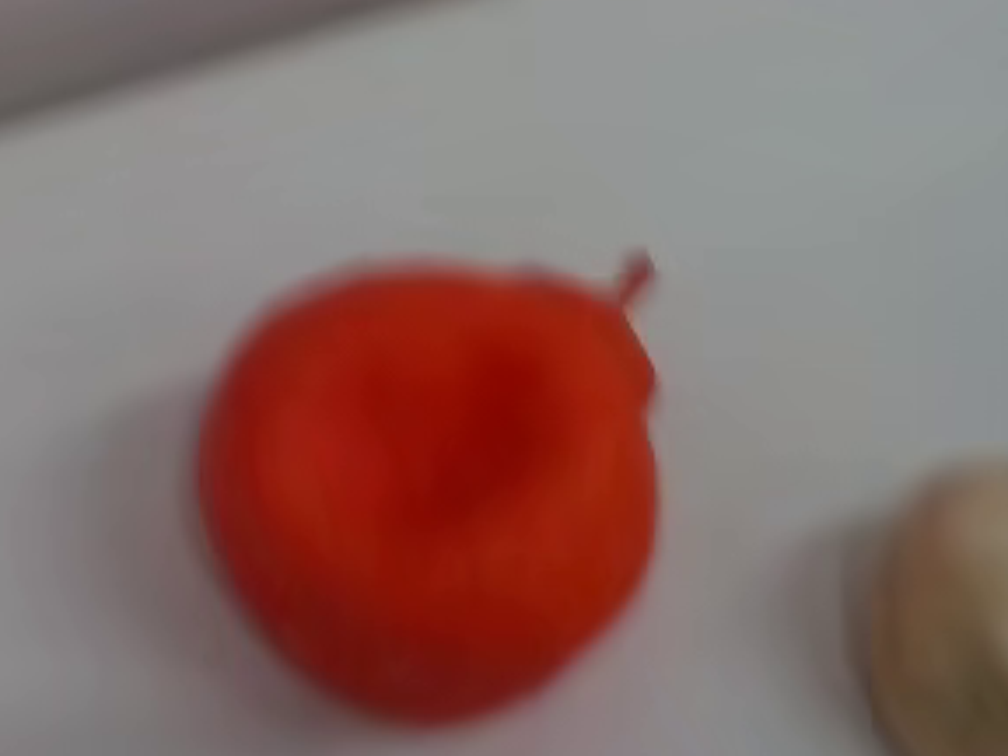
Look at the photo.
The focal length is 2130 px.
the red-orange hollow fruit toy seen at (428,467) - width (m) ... 0.08
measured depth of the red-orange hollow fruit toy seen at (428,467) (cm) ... 36
